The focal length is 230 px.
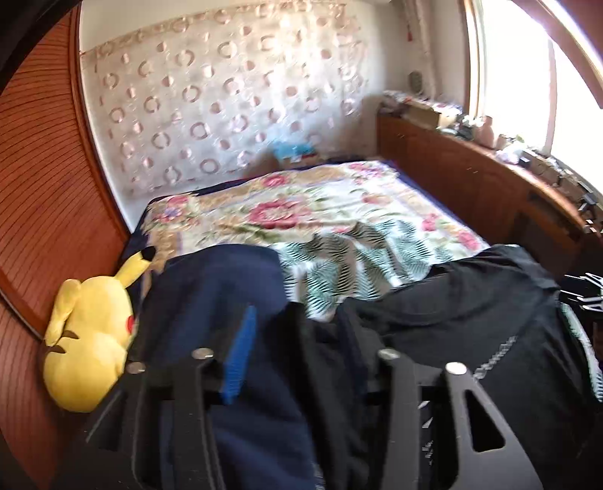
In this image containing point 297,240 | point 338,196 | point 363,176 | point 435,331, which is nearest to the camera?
point 435,331

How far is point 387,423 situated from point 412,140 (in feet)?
6.222

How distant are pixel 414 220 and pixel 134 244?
3.780 ft

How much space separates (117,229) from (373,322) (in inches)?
41.19

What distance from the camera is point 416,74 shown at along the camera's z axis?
1.383 m

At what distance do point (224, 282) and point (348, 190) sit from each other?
99.1 cm

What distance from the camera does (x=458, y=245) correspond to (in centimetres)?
72.0

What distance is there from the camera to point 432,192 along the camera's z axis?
4.743 ft

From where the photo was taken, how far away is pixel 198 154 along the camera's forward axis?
5.063 ft

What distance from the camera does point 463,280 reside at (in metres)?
0.284

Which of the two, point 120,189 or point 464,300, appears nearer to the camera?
point 464,300

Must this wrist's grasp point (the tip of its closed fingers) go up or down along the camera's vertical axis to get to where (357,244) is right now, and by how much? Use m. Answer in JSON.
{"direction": "up", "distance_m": 0.065}

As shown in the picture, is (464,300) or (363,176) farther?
(363,176)

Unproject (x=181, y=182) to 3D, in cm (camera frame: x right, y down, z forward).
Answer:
(-90.5, -56.4, 163.1)

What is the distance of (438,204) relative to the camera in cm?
96.3

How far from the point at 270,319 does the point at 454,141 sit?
5.231 ft

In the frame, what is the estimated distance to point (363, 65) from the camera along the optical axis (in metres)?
1.379

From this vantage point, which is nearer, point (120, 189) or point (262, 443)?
point (262, 443)

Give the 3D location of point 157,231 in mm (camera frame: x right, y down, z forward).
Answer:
(-582, -95, 859)

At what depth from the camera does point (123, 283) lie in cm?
46.8

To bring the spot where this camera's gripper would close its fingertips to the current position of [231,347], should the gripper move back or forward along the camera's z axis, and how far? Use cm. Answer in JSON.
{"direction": "back", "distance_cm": 5.7}

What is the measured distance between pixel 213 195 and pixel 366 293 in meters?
0.892

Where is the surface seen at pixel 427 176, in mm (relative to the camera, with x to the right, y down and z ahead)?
(966, -572, 1448)

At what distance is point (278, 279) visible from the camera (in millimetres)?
206

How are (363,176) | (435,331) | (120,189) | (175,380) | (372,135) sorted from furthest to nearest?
1. (372,135)
2. (120,189)
3. (363,176)
4. (435,331)
5. (175,380)

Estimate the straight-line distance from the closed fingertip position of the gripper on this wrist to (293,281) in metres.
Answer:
0.489

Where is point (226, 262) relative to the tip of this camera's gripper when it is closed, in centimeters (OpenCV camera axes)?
(-5.6, -2.8, 5.2)
